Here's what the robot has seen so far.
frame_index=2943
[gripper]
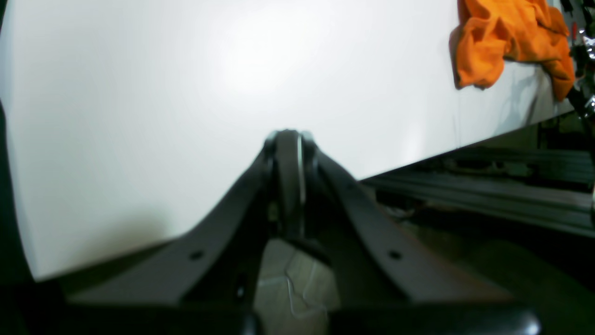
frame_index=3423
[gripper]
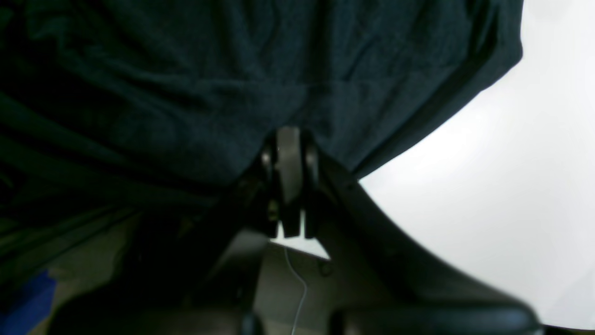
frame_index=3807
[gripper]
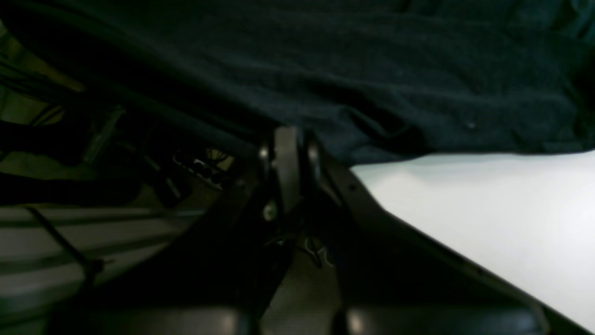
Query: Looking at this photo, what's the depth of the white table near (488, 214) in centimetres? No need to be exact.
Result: 15 centimetres or so.
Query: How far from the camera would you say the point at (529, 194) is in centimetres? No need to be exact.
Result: Roughly 15 centimetres from the viewpoint.
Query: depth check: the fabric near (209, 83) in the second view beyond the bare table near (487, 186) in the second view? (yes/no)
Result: No
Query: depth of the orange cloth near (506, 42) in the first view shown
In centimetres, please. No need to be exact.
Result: 48 centimetres from the camera.
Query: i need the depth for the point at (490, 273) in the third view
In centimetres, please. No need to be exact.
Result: I'd say 15 centimetres.
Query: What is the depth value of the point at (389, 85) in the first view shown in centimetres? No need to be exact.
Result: The point at (389, 85) in the first view shown sits about 32 centimetres away.
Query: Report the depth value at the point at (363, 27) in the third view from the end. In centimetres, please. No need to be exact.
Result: It's 29 centimetres away.
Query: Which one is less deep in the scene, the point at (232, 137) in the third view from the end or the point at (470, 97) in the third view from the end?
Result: The point at (232, 137) in the third view from the end is nearer.
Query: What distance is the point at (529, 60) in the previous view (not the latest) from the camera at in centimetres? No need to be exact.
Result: The point at (529, 60) in the previous view (not the latest) sits about 20 centimetres away.
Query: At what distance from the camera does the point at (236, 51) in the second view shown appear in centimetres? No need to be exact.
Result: Roughly 15 centimetres from the viewpoint.
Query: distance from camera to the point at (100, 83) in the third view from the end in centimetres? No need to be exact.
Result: Maybe 16 centimetres.
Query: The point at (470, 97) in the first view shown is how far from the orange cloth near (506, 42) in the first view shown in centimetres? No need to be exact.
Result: approx 15 centimetres
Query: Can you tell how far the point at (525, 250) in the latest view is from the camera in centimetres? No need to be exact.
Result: It's roughly 15 centimetres from the lens.
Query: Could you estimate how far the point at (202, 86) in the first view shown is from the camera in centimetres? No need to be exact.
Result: I'd say 20 centimetres.
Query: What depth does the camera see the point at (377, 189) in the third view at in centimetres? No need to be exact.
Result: It's roughly 16 centimetres from the lens.
